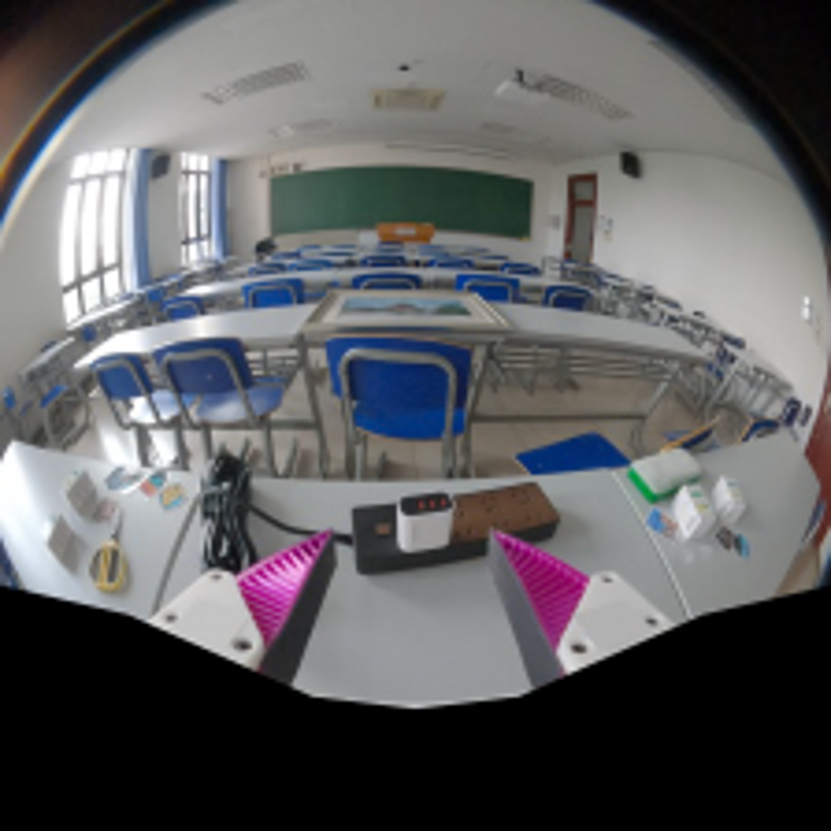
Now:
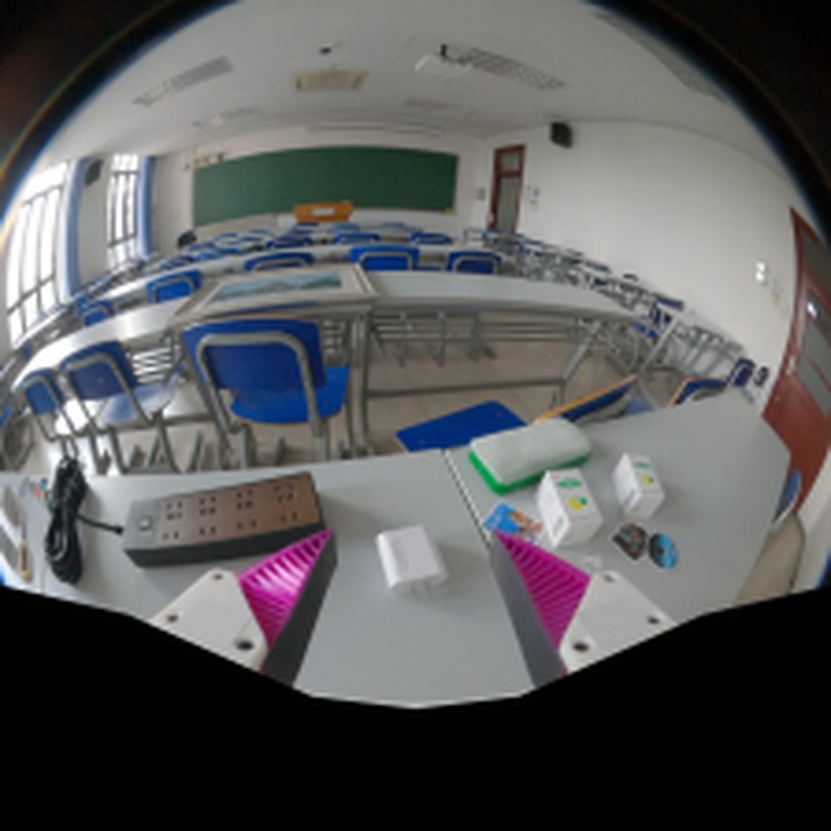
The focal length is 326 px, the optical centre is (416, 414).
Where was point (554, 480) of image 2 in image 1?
[689, 491]
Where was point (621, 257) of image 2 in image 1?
[690, 294]
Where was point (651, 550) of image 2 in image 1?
[735, 545]
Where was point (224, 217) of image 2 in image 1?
[303, 228]
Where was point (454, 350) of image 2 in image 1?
[543, 380]
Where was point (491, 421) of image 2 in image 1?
[595, 450]
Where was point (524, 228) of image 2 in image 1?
[599, 259]
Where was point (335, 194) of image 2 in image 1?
[414, 215]
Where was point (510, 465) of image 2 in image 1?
[660, 481]
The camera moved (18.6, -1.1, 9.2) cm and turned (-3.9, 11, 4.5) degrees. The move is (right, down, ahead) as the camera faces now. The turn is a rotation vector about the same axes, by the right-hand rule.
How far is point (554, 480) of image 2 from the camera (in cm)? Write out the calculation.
In image 1: (689, 491)
Lens distortion: too large to triangulate
Depth ≈ 31.2 cm
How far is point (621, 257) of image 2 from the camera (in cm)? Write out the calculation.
In image 1: (690, 294)
Lens distortion: too large to triangulate
Depth ≈ 311.3 cm
